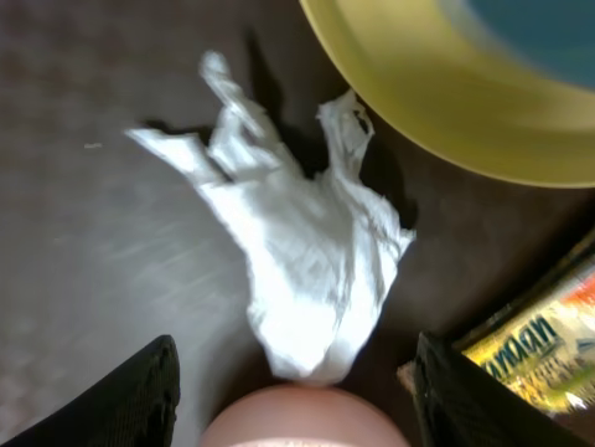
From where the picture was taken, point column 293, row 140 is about 147 millimetres away.
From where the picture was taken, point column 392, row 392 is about 174 millimetres away.
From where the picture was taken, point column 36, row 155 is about 151 millimetres away.
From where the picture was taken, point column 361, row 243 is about 140 millimetres away.
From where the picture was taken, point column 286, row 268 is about 137 millimetres away.
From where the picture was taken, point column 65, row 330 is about 171 millimetres away.
